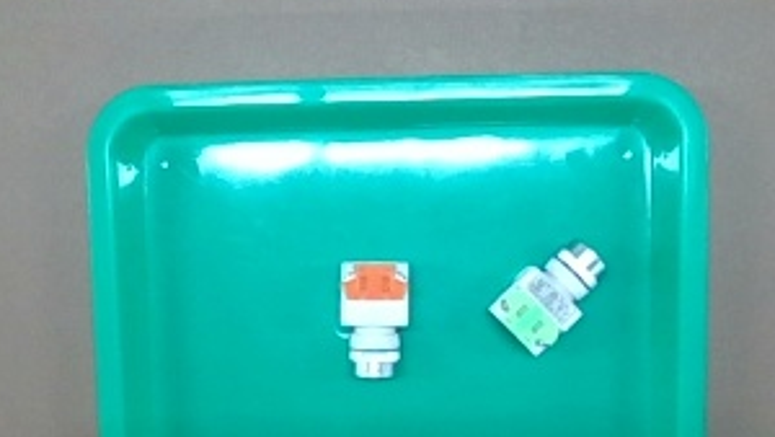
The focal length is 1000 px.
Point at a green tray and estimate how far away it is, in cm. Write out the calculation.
Location: (233, 192)
Edge pixels: (97, 327), (704, 314)
Size in the image = √((704 − 97)² + (327 − 314)²) = 607 px
Real size ≈ 33.0 cm
Distance from the camera = focal length × real size / size in the image = 1000 × 33.0 / 607 = 54.4 cm
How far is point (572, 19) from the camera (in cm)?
55.1
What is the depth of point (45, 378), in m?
0.582
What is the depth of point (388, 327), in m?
0.544
